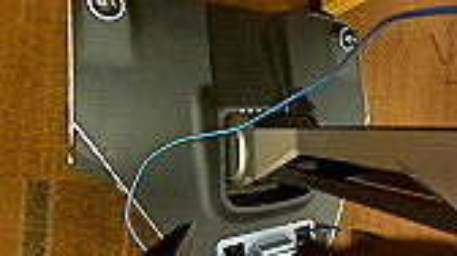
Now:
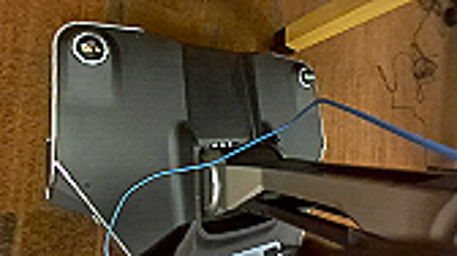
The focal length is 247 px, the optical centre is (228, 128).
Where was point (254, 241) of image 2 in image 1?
[284, 217]
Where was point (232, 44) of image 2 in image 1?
[262, 11]
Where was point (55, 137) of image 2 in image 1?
[73, 98]
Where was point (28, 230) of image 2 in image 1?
[59, 197]
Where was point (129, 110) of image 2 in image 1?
[149, 71]
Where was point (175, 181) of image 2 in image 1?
[198, 147]
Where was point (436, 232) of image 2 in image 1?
out of view
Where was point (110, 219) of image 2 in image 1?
[131, 182]
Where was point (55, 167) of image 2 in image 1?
[74, 129]
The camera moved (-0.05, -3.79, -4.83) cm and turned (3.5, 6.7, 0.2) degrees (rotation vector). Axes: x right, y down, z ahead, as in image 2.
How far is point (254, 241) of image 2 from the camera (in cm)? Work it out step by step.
In image 1: (284, 217)
Lens distortion: small
Without the rotation = (284, 217) rotated by (-3.5, -6.7, -0.2) degrees = (256, 232)
Shift in y = 232 - 241 = -9 px, too small to triangulate
Depth by eye ≈ 53.7 cm
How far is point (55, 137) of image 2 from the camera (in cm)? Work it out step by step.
In image 1: (73, 98)
Lens distortion: small
Without the rotation = (73, 98) rotated by (-3.5, -6.7, -0.2) degrees = (30, 112)
Shift in x = 30 - 55 = -25 px
Pixels from centre = 30 - 228 = -198 px
Depth = (focal length · move right - pixels from centre · move ahead) / shift = (247 · (-0.05) - (-198) · (-4.83)) / (-25) = (-12.35 - 956.34) / (-25) = -968.69 / (-25) = 38.7 cm
